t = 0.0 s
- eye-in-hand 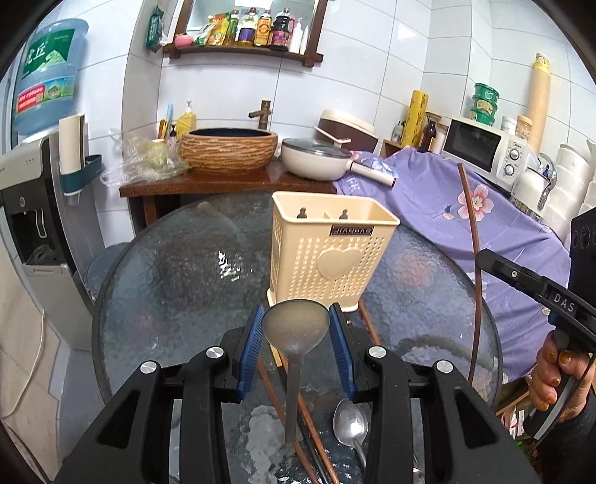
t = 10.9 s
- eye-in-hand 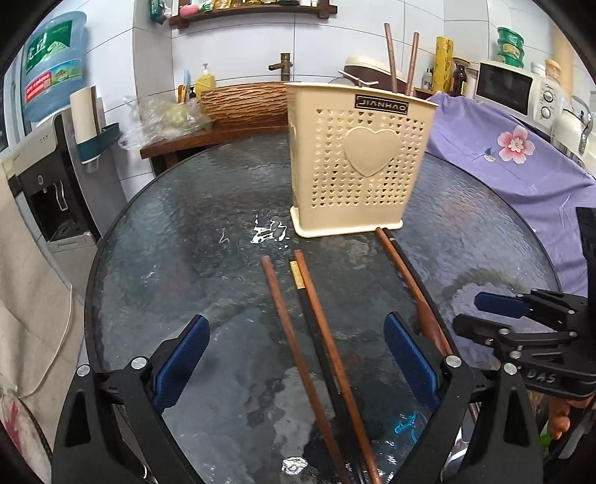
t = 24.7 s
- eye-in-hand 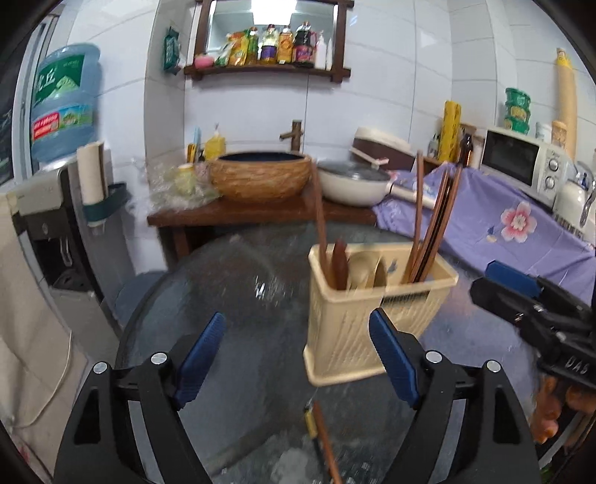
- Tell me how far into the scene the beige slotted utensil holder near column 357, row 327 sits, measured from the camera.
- 19 centimetres.
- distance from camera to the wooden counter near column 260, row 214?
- 70 centimetres.
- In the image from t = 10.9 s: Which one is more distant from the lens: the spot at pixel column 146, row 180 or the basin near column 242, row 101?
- The spot at pixel column 146, row 180.
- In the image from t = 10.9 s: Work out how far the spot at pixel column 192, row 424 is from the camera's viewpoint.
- 11 centimetres.
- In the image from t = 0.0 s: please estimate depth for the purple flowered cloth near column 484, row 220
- 63 centimetres.
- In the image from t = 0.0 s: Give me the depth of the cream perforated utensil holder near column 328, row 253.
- 25 centimetres.
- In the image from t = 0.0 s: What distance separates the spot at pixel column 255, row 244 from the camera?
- 44 centimetres.
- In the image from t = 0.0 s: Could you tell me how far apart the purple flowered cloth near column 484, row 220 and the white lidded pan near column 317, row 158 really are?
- 67 centimetres.
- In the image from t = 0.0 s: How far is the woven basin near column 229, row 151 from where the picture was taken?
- 67 centimetres.
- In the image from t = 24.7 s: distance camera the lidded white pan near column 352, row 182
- 71 centimetres.
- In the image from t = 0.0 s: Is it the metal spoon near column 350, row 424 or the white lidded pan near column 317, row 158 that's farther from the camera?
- The white lidded pan.
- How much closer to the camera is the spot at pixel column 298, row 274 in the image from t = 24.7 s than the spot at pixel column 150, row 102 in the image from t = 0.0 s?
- 25 centimetres.
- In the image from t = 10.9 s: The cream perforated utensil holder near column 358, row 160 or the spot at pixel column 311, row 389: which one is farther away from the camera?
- The cream perforated utensil holder near column 358, row 160.
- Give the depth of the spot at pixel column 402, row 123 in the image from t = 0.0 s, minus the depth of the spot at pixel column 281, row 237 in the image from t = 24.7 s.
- 54 centimetres.
